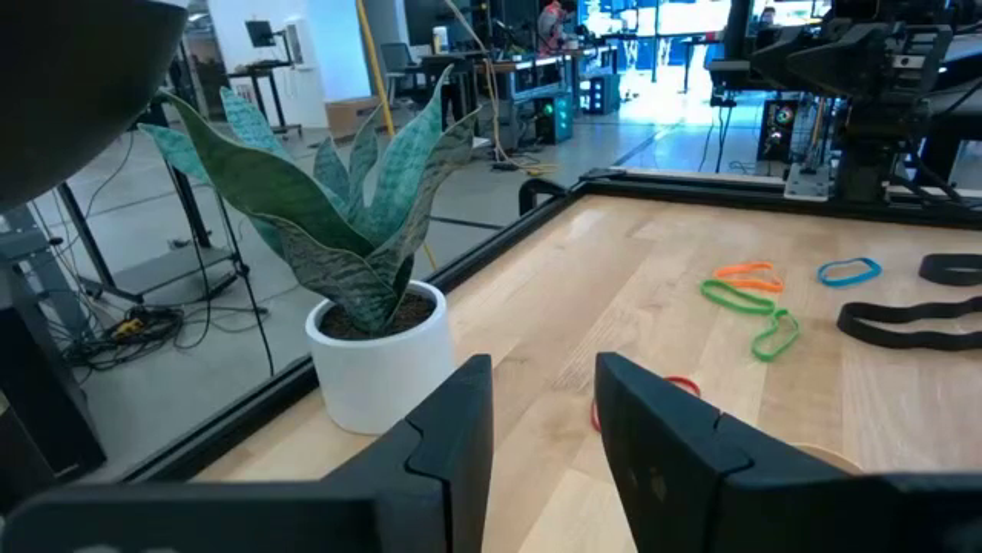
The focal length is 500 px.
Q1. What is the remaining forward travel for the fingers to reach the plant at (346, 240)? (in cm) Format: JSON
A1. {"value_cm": 17.7}

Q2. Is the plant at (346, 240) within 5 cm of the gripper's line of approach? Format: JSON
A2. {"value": false}

